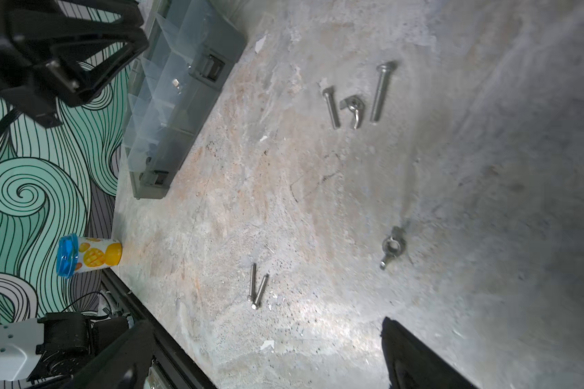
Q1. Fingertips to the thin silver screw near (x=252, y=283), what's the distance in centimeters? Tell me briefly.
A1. Around 15.7 centimetres, I'd say.

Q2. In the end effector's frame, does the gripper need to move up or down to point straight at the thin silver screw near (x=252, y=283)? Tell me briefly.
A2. Move down.

